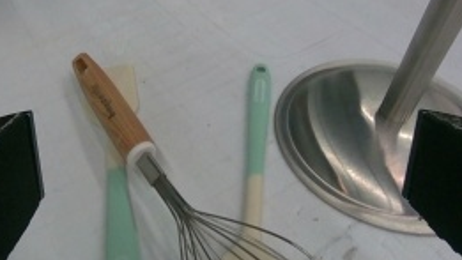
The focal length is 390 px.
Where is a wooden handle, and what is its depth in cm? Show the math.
Pixel: (121, 124)
Edges: (94, 111), (121, 94)
Apparent span = √((121 - 94)² + (111 - 94)²) = 32 px
Actual span ≈ 2.1 cm
Distance from the camera = focal length × actual span / apparent span = 390 × 2.1 / 32 = 25.6 cm
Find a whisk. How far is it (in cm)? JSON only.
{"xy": [213, 236], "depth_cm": 21.7}
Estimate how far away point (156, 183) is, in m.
0.220
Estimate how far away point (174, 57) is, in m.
0.328
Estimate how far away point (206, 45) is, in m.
0.339
